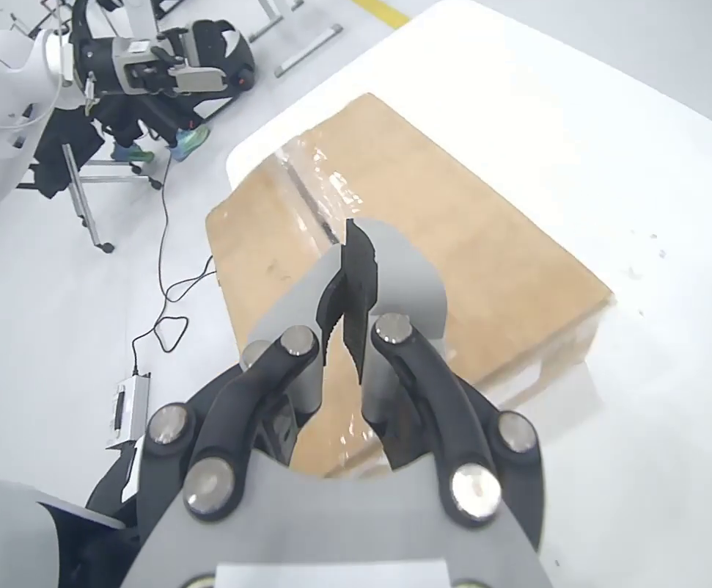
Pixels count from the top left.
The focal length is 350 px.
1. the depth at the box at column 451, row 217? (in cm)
I'd say 26.4 cm.
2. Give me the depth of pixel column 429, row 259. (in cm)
25.7 cm or so.
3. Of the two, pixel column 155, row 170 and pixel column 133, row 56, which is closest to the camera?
Pixel column 133, row 56, it seems.
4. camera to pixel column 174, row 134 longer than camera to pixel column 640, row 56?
Yes
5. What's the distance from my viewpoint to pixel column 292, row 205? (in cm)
Roughly 34.4 cm from the viewpoint.
